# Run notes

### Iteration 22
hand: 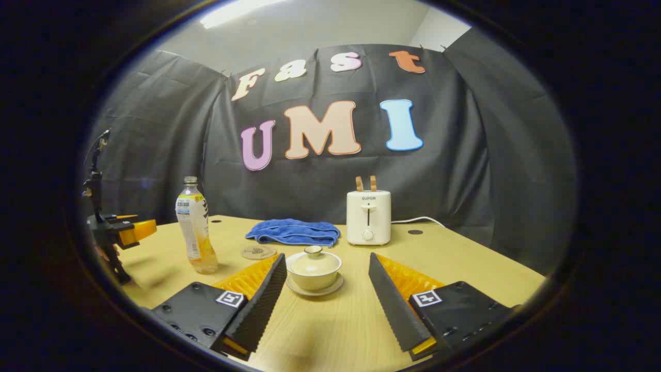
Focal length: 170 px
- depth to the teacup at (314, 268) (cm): 22.9
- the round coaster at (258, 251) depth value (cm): 39.5
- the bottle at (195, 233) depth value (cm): 22.5
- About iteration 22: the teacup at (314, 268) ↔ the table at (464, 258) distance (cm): 36.9
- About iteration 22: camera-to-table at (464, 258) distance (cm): 28.3

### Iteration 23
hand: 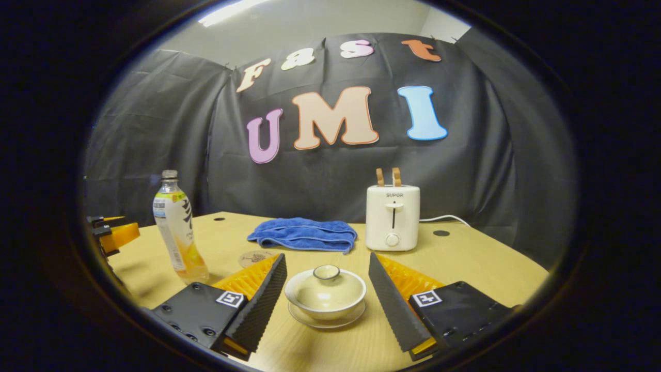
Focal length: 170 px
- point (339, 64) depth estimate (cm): 67.9

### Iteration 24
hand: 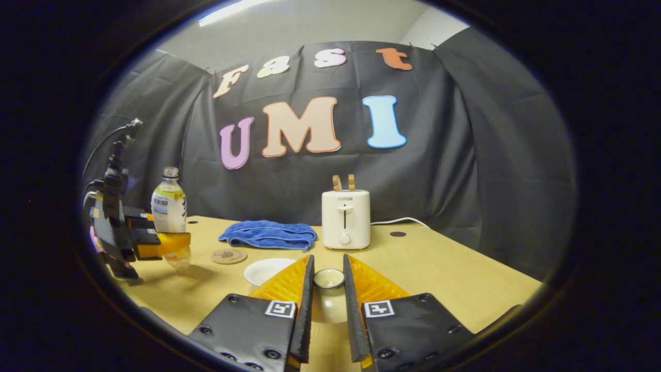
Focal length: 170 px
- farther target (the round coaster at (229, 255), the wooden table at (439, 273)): round coaster
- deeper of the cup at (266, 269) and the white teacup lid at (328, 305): cup

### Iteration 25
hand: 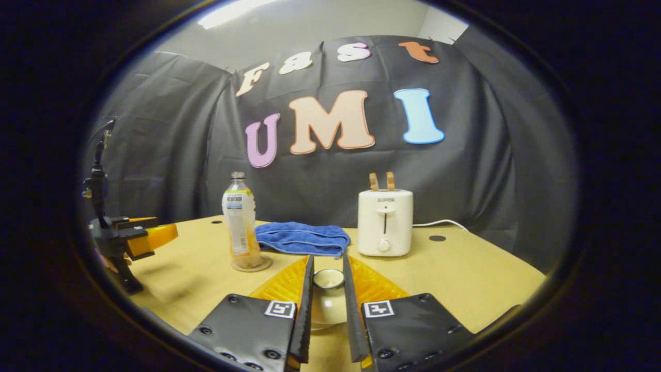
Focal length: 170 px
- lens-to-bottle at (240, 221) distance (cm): 28.2
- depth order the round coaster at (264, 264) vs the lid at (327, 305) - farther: round coaster
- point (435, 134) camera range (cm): 57.7
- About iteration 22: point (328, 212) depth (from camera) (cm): 82.5
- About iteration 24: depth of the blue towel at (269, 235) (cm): 47.2

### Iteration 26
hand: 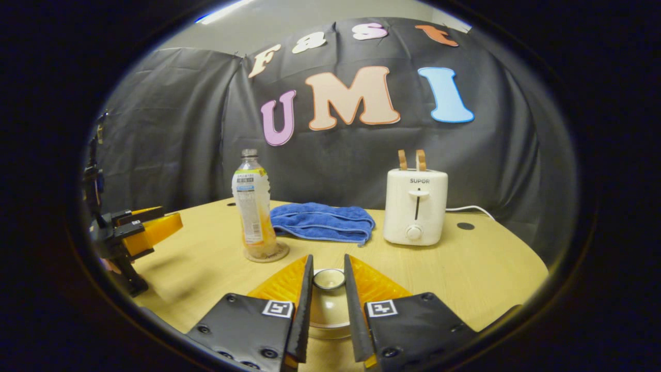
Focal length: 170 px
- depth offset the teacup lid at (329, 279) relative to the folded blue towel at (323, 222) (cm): -29.9
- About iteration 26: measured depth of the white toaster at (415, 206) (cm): 31.9
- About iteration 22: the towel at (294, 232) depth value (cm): 52.4

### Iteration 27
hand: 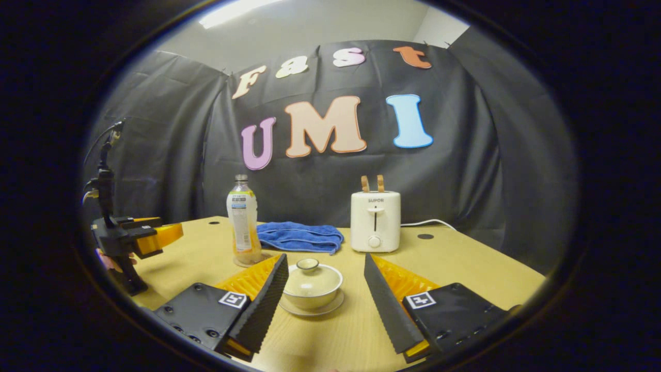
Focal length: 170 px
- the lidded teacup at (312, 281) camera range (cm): 18.3
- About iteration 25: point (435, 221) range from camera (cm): 59.5
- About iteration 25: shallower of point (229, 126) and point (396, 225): point (396, 225)
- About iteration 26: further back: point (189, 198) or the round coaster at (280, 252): point (189, 198)
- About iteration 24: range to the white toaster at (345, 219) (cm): 45.0
